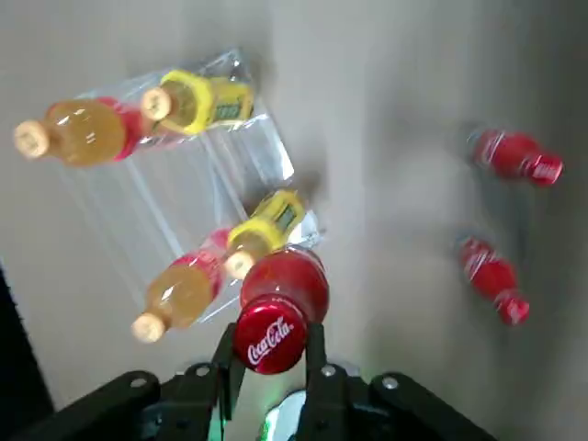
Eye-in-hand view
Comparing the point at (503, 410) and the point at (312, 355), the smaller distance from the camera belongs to the point at (312, 355).
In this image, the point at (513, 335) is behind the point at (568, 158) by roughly 10.0 cm.
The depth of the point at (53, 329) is 79.4 cm.
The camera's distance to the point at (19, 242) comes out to 72.6 cm.
